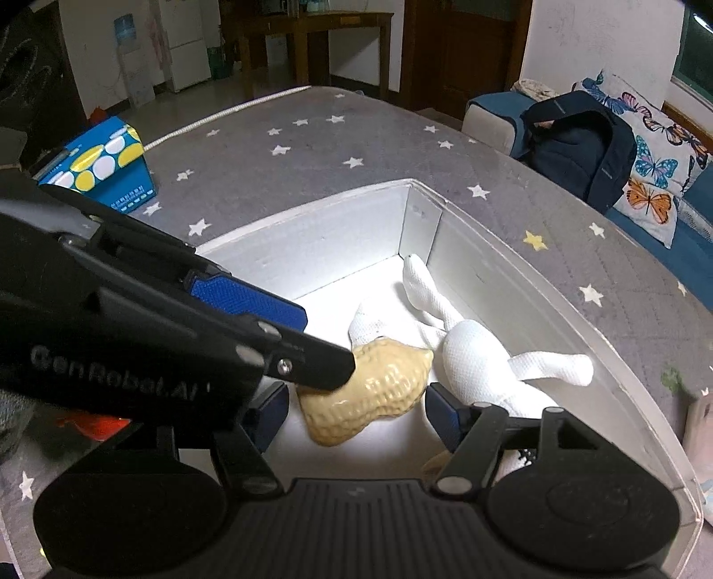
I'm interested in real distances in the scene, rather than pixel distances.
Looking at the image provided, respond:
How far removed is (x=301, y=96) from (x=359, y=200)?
1.533ft

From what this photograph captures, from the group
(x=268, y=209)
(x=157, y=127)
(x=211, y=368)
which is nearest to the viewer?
(x=211, y=368)

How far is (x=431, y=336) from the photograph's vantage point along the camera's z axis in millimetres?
191

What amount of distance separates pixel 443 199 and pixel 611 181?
39.44 inches

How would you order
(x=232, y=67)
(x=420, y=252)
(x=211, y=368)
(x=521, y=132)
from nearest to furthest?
(x=211, y=368) < (x=420, y=252) < (x=521, y=132) < (x=232, y=67)

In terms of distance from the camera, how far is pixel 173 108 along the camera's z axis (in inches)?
100.22

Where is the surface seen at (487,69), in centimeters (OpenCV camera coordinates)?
(83.4, -152.8, 158.6)

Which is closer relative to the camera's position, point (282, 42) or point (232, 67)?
point (282, 42)

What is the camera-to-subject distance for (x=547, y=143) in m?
0.861

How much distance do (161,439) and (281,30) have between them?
7.333 feet

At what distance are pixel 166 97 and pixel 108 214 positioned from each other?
437.3cm

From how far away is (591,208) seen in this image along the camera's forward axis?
322mm

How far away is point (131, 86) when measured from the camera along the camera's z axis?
2644 millimetres

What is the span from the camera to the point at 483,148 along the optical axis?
39.2 centimetres

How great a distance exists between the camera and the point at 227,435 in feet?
0.249

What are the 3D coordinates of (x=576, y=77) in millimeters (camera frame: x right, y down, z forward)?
(1114, -1174, 1082)

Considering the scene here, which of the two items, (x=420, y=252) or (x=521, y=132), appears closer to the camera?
(x=420, y=252)

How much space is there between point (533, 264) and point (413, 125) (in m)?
0.292

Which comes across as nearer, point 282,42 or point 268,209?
point 268,209

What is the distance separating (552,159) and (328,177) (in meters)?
0.934

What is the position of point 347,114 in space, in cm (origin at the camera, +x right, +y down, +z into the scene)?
(-1.5, -30.1, 45.0)

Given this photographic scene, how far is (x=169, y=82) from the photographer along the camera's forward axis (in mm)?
2890

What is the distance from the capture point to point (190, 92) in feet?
9.474
